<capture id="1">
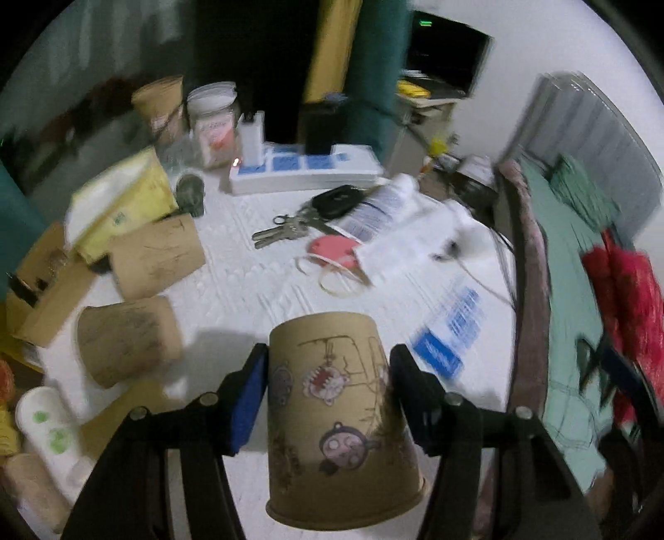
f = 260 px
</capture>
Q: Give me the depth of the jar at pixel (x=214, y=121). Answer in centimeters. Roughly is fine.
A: 27 cm.
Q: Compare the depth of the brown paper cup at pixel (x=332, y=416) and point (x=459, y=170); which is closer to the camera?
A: The brown paper cup at pixel (x=332, y=416).
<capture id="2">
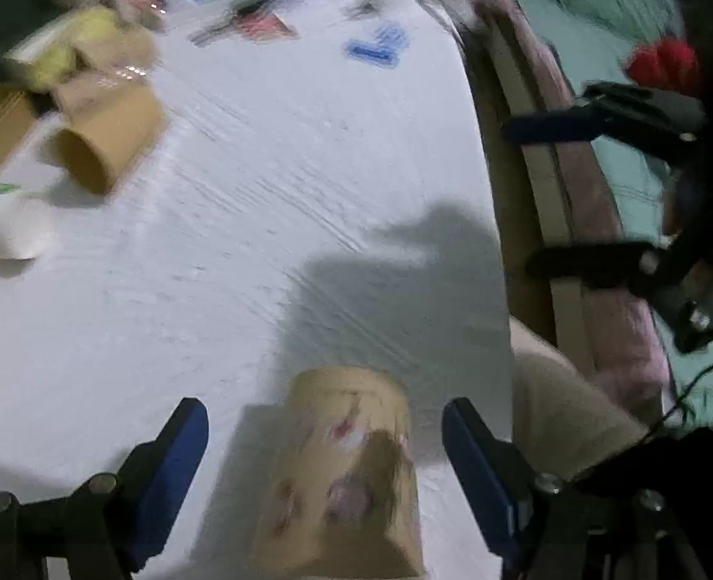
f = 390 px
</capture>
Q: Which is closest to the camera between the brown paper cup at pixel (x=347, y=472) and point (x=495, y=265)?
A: The brown paper cup at pixel (x=347, y=472).
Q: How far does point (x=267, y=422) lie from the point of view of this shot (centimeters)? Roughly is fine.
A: 20 cm.
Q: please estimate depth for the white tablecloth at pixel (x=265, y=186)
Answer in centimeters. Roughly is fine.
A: 27 cm.
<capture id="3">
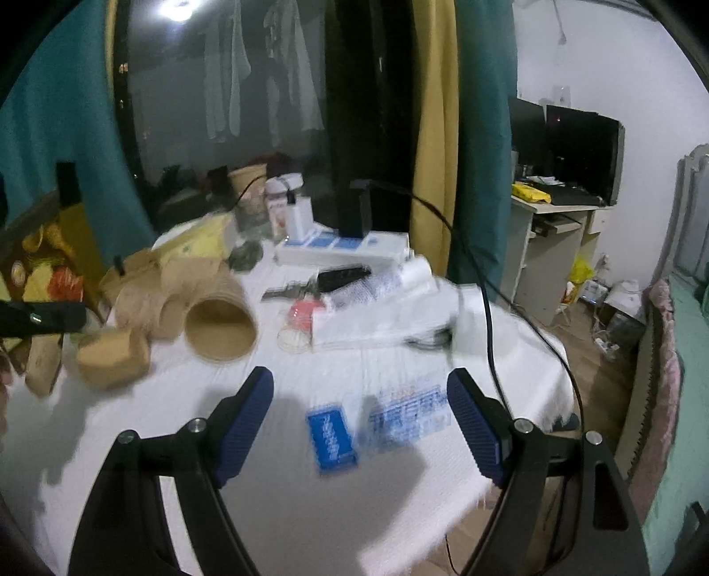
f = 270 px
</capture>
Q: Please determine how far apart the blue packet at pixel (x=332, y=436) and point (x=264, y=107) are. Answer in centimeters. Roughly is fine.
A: 105 cm.
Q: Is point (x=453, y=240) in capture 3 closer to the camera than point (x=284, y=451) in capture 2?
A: No.
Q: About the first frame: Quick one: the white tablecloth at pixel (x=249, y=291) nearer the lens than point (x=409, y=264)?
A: Yes.
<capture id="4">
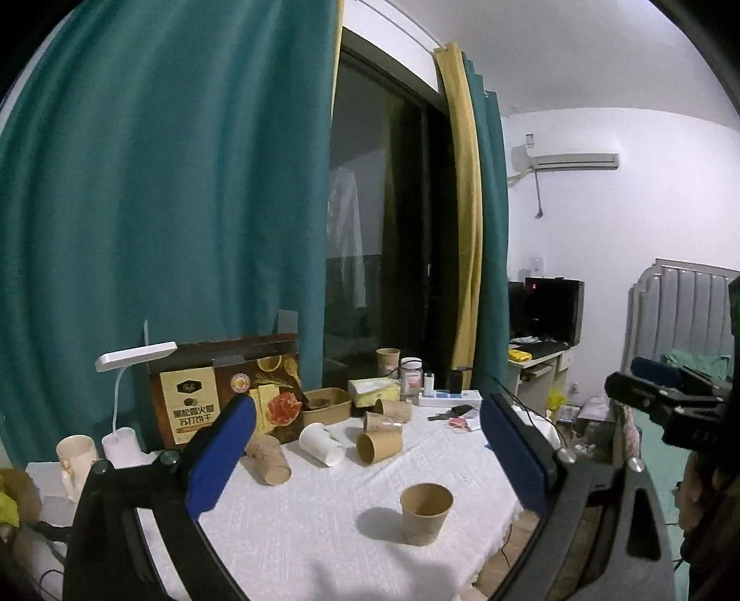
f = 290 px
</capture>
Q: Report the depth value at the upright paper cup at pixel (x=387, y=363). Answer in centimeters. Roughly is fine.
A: 89 cm.
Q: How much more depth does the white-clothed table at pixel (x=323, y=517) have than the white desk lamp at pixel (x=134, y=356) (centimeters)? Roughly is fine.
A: 7 cm.
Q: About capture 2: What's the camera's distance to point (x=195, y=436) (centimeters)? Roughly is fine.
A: 10 cm.
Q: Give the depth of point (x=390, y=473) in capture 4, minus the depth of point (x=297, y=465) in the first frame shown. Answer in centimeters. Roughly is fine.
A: 44 cm.
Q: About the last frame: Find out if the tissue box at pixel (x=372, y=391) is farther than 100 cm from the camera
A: No.
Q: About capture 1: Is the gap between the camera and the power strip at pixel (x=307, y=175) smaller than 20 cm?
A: No.
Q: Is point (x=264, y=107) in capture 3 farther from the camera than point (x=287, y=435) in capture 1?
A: Yes.
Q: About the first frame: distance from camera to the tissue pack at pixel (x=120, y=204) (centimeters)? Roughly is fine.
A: 18 cm.
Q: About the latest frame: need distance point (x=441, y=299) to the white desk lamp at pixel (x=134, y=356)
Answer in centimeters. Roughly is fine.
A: 127 cm.
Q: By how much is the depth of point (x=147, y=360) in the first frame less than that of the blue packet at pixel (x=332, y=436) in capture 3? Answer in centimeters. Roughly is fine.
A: 4 cm.
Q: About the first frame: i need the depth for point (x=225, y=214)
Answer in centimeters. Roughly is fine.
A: 28 cm.
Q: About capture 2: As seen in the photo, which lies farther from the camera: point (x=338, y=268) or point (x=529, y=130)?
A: Point (x=338, y=268).
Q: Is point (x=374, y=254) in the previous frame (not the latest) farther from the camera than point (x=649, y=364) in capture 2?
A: No.
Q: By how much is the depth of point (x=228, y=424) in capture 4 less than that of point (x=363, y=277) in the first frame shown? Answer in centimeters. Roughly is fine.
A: 16 cm.
